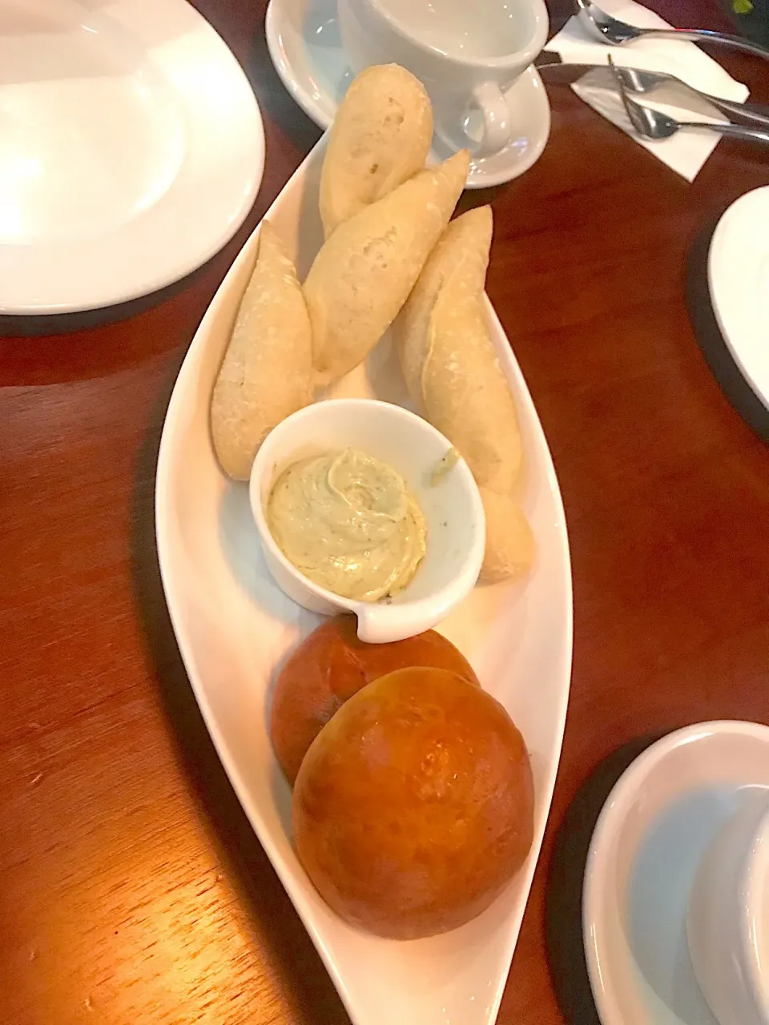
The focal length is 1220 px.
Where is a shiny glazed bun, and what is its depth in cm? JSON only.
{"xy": [414, 804], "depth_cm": 33.8}
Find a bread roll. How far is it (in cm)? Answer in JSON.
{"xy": [468, 381], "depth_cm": 43.1}
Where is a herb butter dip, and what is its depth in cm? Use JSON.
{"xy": [348, 525], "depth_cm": 39.7}
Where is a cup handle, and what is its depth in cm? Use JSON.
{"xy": [491, 118], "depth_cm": 49.6}
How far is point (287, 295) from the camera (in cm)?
41.5
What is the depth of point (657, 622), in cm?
46.5
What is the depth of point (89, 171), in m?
0.45
